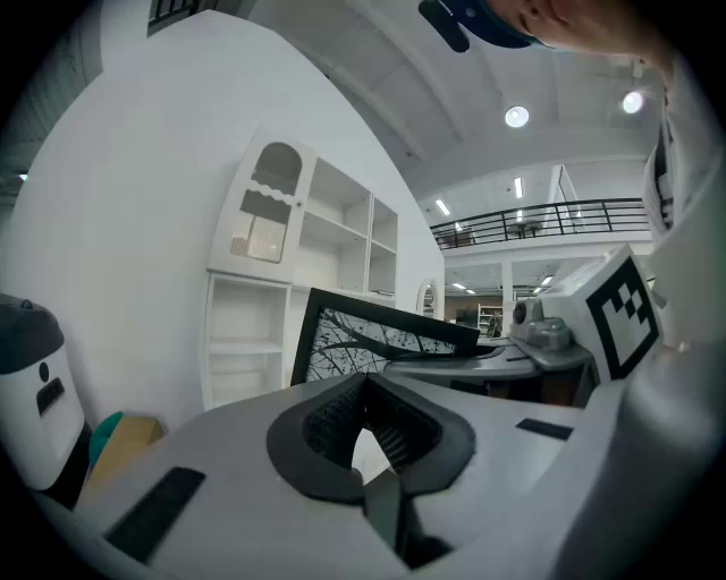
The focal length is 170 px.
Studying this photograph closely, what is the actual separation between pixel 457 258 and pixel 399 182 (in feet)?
9.16

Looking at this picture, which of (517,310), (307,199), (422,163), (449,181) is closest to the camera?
(517,310)

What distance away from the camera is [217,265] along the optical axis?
43.3 cm

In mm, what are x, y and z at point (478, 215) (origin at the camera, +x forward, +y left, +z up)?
(2987, -2331, 1512)

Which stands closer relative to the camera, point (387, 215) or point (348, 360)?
point (348, 360)

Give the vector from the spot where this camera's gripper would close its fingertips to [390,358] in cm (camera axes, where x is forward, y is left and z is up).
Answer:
(2.2, -1.3, -0.3)

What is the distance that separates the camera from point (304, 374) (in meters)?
0.17

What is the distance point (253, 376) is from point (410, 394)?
903 mm

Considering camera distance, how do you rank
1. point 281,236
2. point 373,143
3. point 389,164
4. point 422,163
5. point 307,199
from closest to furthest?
point 281,236 < point 307,199 < point 373,143 < point 389,164 < point 422,163

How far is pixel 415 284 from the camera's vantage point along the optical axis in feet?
5.41

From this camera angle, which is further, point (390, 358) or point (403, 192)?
point (403, 192)

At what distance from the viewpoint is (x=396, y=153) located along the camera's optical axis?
201.8 centimetres

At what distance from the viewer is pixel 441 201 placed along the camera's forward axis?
2900 millimetres

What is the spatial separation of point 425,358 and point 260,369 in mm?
877

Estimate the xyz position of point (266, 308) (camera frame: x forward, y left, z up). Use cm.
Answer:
(76.1, 47.8, -9.6)

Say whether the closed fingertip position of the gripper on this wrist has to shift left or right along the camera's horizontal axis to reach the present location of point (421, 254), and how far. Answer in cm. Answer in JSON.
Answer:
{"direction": "right", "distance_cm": 61.7}

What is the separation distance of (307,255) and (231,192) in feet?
1.70

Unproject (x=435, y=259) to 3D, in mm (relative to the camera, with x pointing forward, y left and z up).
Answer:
(2154, -931, 386)

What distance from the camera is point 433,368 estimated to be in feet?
0.33

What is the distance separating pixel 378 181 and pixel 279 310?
1.27m

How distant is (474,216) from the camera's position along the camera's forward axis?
9.948 ft

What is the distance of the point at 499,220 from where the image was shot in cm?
287.9

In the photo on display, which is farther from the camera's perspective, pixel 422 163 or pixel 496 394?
pixel 422 163

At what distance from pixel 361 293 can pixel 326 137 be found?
1085 mm

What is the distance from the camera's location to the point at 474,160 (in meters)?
1.87

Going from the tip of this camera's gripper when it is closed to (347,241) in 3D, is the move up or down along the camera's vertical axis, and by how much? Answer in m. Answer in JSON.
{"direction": "up", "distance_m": 0.333}

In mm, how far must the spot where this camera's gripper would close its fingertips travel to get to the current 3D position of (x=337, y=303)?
70
